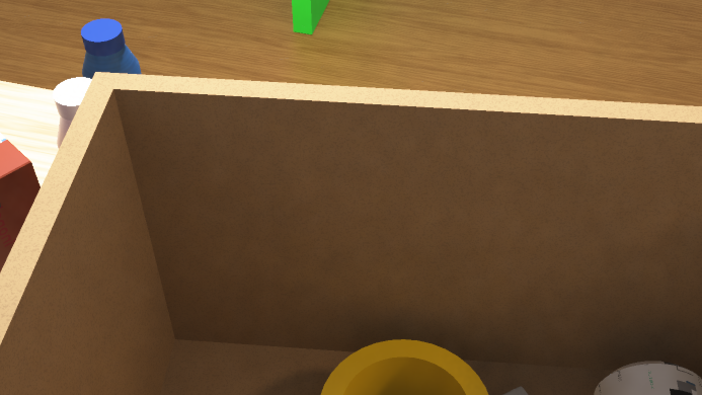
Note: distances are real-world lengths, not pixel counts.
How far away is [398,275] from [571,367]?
145 millimetres

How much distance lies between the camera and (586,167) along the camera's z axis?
1.513ft

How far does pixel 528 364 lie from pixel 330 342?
0.133 m

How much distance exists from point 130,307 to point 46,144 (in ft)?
0.987

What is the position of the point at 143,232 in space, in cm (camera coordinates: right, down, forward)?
(-12.1, 2.0, 51.9)

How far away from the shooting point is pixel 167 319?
58.4 centimetres

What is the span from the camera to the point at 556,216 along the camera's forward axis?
489 millimetres

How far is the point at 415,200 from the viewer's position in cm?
49.0

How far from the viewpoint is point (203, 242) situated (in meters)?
0.532

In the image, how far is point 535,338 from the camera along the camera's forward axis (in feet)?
1.872

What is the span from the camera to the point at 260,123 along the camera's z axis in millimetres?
460

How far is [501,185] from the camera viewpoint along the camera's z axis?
1.561 feet

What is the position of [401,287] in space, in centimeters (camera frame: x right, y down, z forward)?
(3.1, 5.5, 54.5)

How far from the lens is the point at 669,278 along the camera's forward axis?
517 mm

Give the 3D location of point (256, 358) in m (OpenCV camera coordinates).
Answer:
(-0.063, 0.108, 0.596)
